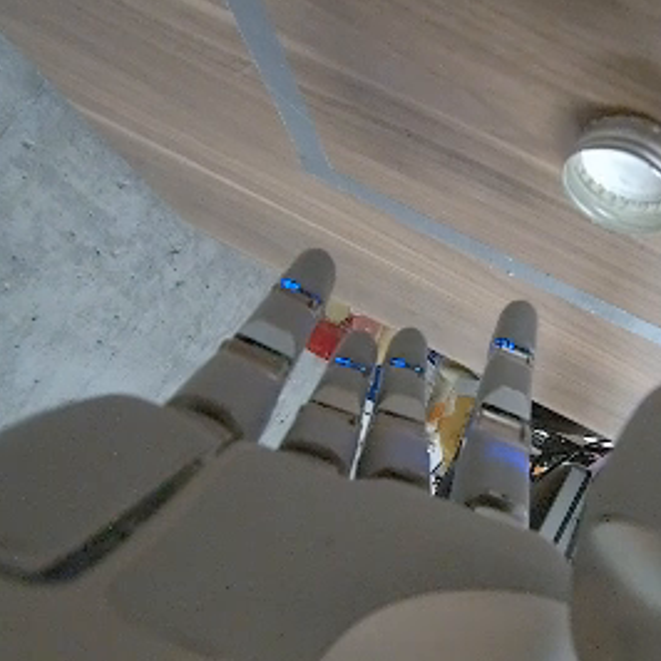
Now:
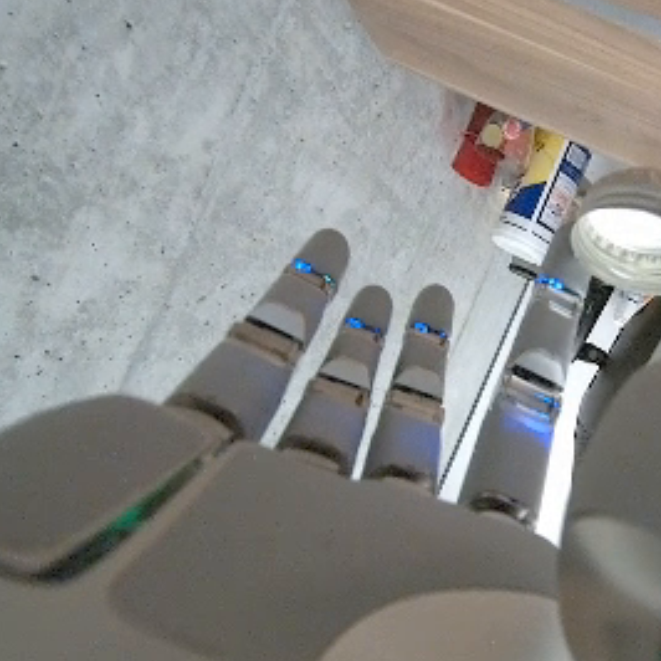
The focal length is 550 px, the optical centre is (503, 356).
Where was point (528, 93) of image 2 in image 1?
[355, 287]
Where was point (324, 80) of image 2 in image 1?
[80, 246]
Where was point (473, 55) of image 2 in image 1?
[281, 239]
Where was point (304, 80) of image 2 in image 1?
[40, 246]
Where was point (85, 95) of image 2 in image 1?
out of view
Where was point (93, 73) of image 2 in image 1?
out of view
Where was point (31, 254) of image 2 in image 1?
out of view
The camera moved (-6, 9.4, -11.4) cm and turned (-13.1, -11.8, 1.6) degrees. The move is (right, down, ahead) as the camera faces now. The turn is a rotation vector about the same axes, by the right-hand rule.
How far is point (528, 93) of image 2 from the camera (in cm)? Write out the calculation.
Match in image 1: (355, 287)
Lens distortion: small, but non-square pixels can throw off triangulation
Depth by eye ~ 57.5 cm
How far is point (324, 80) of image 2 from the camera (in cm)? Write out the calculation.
Match in image 1: (80, 246)
Lens distortion: small, but non-square pixels can throw off triangulation
Depth by eye ~ 60.4 cm
